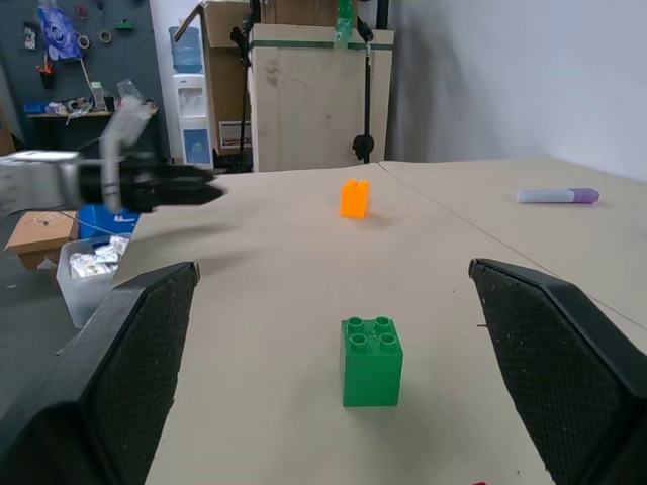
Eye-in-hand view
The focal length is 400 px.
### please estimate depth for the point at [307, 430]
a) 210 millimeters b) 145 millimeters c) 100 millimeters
a

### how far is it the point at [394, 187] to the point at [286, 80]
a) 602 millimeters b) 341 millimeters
a

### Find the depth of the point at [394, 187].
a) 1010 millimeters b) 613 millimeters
b

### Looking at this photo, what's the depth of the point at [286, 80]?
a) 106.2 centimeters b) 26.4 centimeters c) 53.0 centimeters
a

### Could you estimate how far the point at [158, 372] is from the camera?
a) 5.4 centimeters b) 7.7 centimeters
b

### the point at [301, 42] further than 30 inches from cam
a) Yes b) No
a

